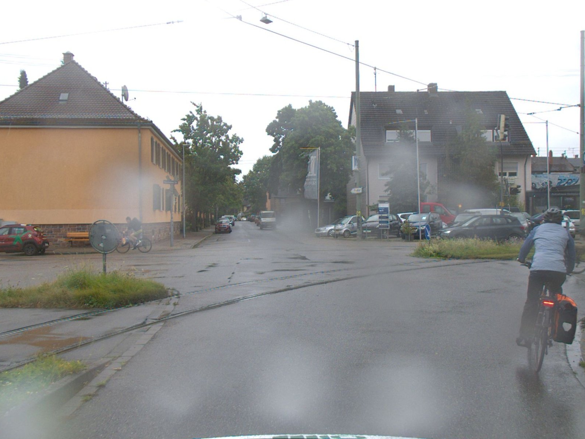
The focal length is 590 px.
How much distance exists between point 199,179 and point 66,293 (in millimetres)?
48047

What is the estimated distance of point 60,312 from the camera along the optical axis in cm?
1035

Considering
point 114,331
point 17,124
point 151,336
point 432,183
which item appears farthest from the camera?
point 432,183

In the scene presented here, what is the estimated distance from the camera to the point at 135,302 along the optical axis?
1078 centimetres

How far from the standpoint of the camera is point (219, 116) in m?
58.0

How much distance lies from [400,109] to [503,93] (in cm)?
1158

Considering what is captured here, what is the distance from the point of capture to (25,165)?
3349 cm

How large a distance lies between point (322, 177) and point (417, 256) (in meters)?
30.8

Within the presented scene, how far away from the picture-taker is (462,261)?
62.8ft

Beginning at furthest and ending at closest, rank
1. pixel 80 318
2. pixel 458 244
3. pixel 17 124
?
pixel 17 124, pixel 458 244, pixel 80 318

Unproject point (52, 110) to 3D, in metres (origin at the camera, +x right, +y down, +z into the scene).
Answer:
(-14.01, -6.07, 34.40)

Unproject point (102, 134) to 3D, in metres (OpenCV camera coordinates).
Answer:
(-10.94, -4.69, 33.90)

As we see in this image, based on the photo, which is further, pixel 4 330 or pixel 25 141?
pixel 25 141

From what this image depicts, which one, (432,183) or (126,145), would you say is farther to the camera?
(432,183)

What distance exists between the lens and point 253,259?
68.7 feet

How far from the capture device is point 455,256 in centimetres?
2144

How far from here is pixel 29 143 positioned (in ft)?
110

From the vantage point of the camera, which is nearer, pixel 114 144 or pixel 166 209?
pixel 114 144

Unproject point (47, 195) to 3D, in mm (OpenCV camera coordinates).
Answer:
(-14005, -1278, 33632)

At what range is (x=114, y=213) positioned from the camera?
33961 mm

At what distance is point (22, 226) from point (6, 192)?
5.09m

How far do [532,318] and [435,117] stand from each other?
2152 inches

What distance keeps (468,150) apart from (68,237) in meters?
35.2
